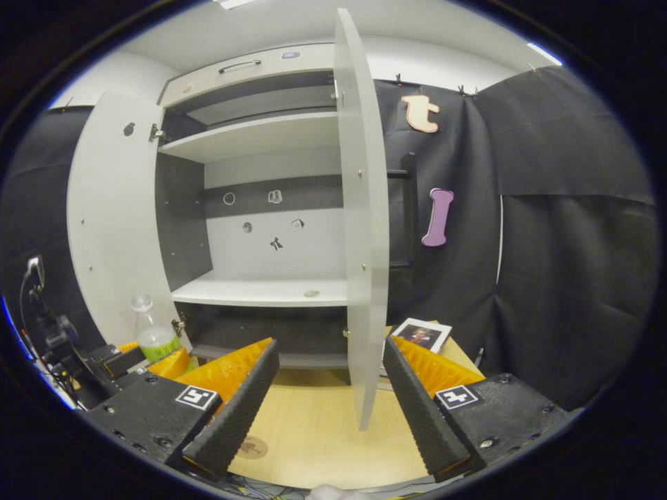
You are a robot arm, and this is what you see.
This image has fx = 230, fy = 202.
Q: How far would I have to move to get from the spot at pixel (149, 279) to the spot at pixel (428, 214) in a straight line (centimeters)?
A: ~106 cm
Q: How much distance separates the camera from the spot at pixel (328, 279) (centimeters)?
A: Approximately 62 cm.
Q: From this vantage point, how far off is the spot at pixel (476, 282) (centimeters)?
A: The depth is 96 cm.
Q: What's the distance to the spot at pixel (198, 320) from the camera position (centimeters)?
A: Depth: 59 cm.
Q: If I'm looking through this camera, how far away is the spot at pixel (428, 214) (centimeters)?
A: Somewhere near 94 cm.
Q: I'd like the distance from the camera to the spot at pixel (149, 279). I need it in centimeters.
A: 39 cm.
Q: Tell me how far into the scene the spot at pixel (493, 268) sits, measured from the camera. I need it in centimeters.
A: The depth is 92 cm.
Q: Say the depth of the spot at pixel (465, 220). I need it in centimeters.
A: The depth is 91 cm.
